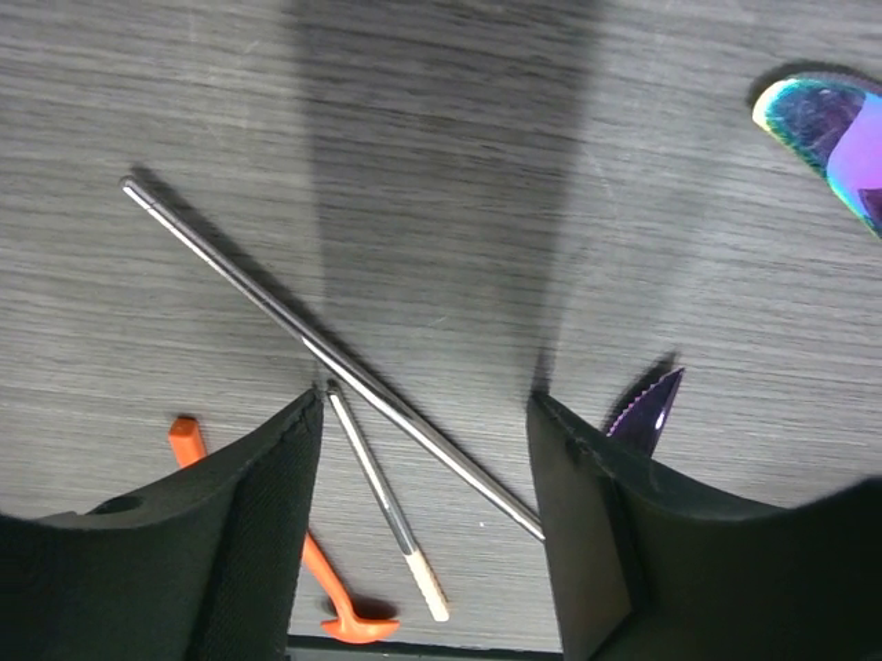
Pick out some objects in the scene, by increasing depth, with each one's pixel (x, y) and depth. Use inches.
iridescent metal spoon: [831, 120]; 3.4 in
metal straw: [370, 387]; 5.6 in
purple metal knife: [640, 424]; 5.9 in
orange plastic spoon: [188, 446]; 6.3 in
metal stick with white tip: [396, 519]; 7.9 in

